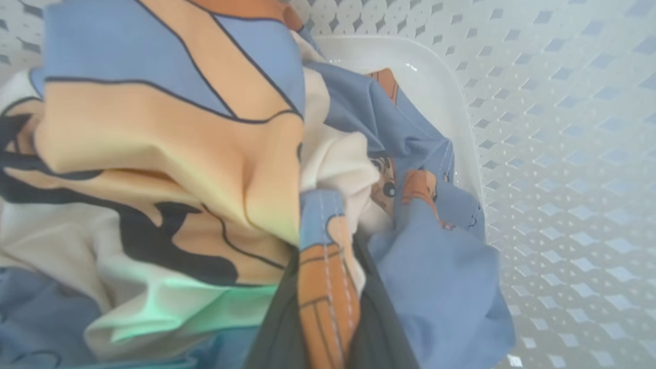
* **farthest of the basket @ <562, 143> and point <638, 191>:** The basket @ <562, 143>
* **point <636, 188> vs point <351, 60> nearer:** Point <636, 188>
* **sensor-to-point <610, 255> distance:** 119 millimeters
* **point <633, 94> or point <545, 173> farther away:** Point <545, 173>
* **estimated depth of point <584, 347>:** 125 millimeters
* **measured distance the basket @ <562, 143> to point <638, 191>:** 33 millimeters
